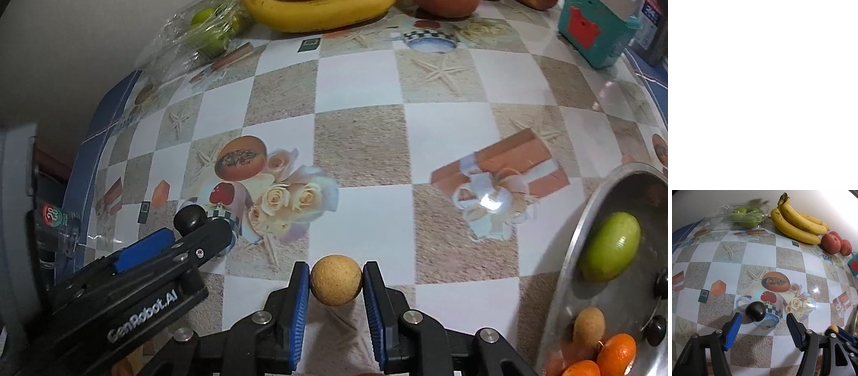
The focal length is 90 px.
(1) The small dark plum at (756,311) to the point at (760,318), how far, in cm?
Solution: 1.2 centimetres
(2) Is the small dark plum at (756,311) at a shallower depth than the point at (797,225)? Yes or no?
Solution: yes
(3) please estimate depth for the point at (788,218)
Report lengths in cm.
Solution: 18.8 centimetres
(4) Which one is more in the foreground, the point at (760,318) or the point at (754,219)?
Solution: the point at (760,318)
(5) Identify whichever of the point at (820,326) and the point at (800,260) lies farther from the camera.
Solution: the point at (800,260)
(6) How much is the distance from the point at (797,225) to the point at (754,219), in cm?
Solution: 11.5 centimetres
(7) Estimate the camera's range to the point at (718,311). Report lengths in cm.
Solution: 12.3 centimetres
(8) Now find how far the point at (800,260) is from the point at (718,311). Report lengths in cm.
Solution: 19.7 centimetres
